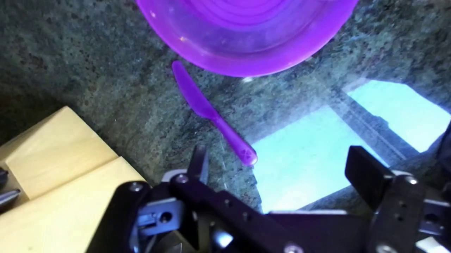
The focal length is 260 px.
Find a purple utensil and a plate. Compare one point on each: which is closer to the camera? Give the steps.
Purple utensil: pixel (207, 109), depth ≈ 31.7 cm
Plate: pixel (246, 61), depth ≈ 23.6 cm
Depths: 23.6 < 31.7
Closer: plate
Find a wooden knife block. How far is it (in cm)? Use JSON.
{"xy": [70, 189], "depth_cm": 24.2}
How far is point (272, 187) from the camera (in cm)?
39.2
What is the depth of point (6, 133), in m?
0.317
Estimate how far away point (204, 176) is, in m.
0.136
